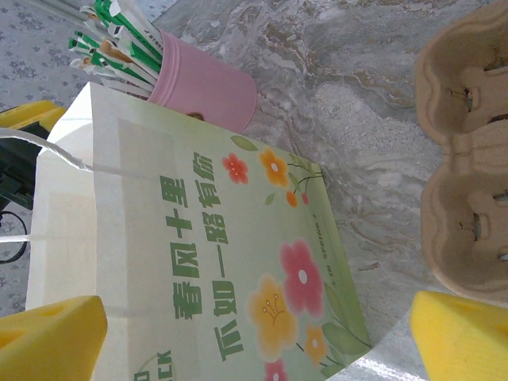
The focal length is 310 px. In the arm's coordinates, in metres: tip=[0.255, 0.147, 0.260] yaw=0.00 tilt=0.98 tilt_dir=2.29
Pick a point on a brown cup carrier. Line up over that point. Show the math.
Brown cup carrier: pixel (463, 65)
Spot straight below the gripper: (441, 279)
Error right in the picture ≈ 0.035 m
Error up in the picture ≈ 0.173 m
Picture right, in the arm's axes = (cos(yaw), sin(yaw)) = (cos(0.00), sin(0.00)) = (1.000, 0.000)
Picture up, in the arm's axes = (-sin(yaw), cos(yaw)) = (0.000, 1.000)
Move = error right × picture right + error up × picture up = 0.035 × (1.000, 0.000) + 0.173 × (0.000, 1.000) = (0.035, 0.173) m
New position = tip + move = (0.255, 0.147) + (0.035, 0.173) = (0.290, 0.320) m
Distance to move = √(0.035² + 0.173²) = 0.177 m
Already lined up (within 0.02 m)? 0.177 ≥ 0.02, so no
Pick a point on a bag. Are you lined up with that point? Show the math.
Bag: pixel (198, 228)
Spot straight below the gripper: (441, 279)
Error right in the picture ≈ -0.097 m
Error up in the picture ≈ 0.036 m
Picture right, in the arm's axes = (cos(yaw), sin(yaw)) = (cos(0.00), sin(0.00)) = (1.000, 0.000)
Picture up, in the arm's axes = (-sin(yaw), cos(yaw)) = (0.000, 1.000)
Move = error right × picture right + error up × picture up = -0.097 × (1.000, 0.000) + 0.036 × (0.000, 1.000) = (-0.097, 0.036) m
New position = tip + move = (0.255, 0.147) + (-0.097, 0.036) = (0.158, 0.183) m
Distance to move = √((-0.097)² + 0.036²) = 0.103 m
Lined up (within 0.02 m)? 0.103 ≥ 0.02, so no
